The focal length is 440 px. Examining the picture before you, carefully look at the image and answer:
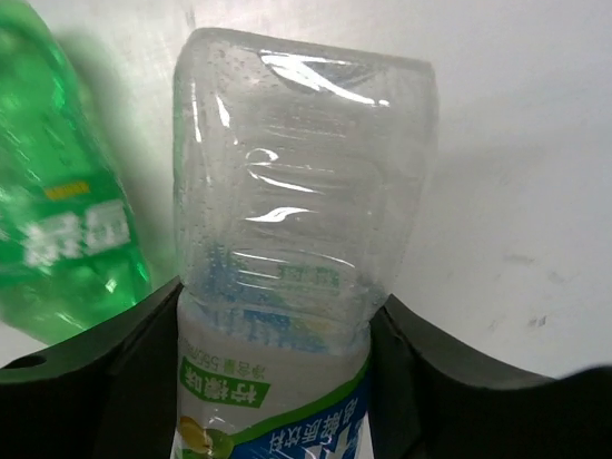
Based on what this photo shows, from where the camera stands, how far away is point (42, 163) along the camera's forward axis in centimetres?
14.1

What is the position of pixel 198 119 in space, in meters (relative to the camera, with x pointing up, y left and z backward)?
(0.048, 0.047, -0.189)

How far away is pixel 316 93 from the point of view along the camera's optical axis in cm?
18.9

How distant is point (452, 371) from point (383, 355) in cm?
3.2

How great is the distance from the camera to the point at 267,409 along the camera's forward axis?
0.107 meters

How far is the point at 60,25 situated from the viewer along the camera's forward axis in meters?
0.176

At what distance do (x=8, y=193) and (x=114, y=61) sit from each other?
0.075 metres

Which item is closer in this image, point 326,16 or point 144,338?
point 144,338

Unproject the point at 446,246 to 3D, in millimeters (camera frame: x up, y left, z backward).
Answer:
(-8, -68, -212)

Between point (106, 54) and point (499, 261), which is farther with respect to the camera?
point (499, 261)

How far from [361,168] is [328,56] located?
0.050m

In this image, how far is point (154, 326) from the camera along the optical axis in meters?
0.100

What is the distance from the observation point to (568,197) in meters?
0.211

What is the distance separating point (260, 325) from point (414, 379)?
4.7 centimetres

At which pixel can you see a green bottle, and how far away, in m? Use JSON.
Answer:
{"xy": [40, 231], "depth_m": 0.138}

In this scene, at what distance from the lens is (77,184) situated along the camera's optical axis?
0.477 feet

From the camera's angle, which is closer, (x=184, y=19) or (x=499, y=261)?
(x=184, y=19)

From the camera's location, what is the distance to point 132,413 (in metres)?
0.088
